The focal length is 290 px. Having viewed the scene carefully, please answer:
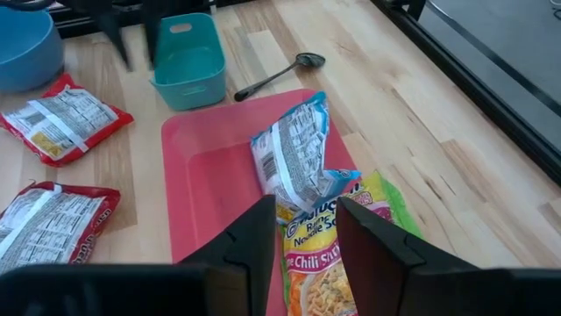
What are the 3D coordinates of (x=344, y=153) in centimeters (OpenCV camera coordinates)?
(6.7, -0.7, 29.8)

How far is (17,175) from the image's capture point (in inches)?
14.05

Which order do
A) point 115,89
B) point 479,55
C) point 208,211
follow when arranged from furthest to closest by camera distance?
point 479,55 → point 115,89 → point 208,211

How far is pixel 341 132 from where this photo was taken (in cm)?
39.5

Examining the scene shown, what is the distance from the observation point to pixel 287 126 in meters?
0.319

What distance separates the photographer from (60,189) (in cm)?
31.6

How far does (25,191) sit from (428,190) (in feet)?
1.527

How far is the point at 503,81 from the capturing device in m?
1.713

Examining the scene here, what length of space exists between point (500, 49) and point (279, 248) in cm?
230.6

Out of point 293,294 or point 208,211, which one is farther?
point 208,211

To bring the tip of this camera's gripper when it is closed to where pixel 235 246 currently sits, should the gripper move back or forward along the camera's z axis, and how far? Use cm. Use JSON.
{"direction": "back", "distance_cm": 4.3}

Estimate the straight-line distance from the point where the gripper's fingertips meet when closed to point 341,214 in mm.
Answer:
18

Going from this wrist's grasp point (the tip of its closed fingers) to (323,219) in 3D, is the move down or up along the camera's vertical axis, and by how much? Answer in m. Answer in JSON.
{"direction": "down", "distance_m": 0.034}

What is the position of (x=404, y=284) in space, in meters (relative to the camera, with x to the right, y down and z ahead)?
(0.025, 0.025, 0.058)

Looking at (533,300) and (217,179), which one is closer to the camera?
(533,300)

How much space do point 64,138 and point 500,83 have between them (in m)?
2.137

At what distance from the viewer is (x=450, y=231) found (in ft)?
1.046

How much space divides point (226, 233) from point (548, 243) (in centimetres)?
39.6

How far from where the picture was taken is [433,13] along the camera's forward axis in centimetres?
210.9

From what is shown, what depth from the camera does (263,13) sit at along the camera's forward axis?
0.554 meters

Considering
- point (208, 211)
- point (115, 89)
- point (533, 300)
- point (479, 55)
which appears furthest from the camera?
point (479, 55)

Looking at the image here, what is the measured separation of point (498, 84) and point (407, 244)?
83.74 inches

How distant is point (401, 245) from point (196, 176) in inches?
12.55

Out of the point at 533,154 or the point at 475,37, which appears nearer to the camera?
the point at 533,154

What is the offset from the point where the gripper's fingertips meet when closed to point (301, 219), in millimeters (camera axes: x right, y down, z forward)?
(10, 42, 177)

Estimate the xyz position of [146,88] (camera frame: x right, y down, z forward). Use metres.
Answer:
(-0.208, -0.111, 0.443)

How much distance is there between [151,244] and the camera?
0.312 m
